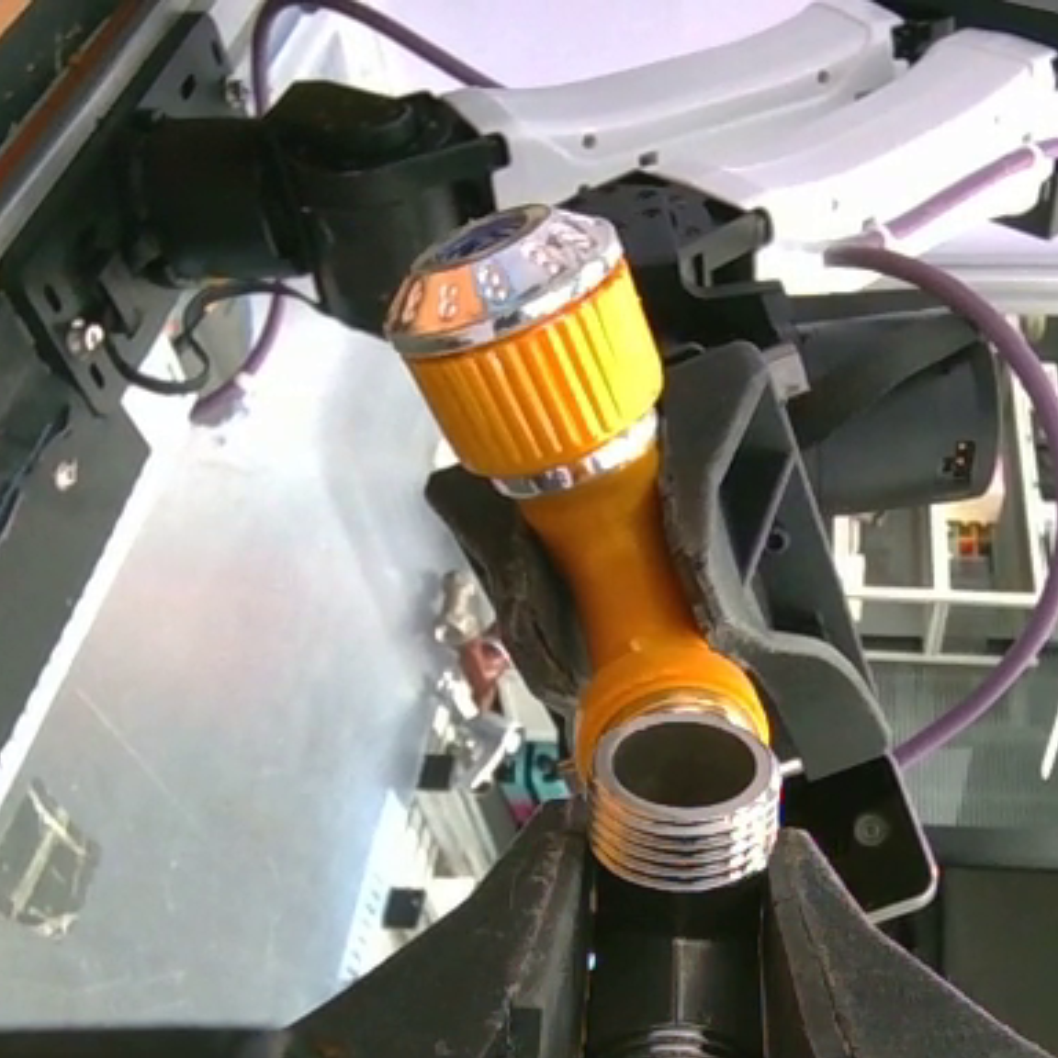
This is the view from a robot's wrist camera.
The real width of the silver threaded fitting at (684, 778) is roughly 2.0 cm.
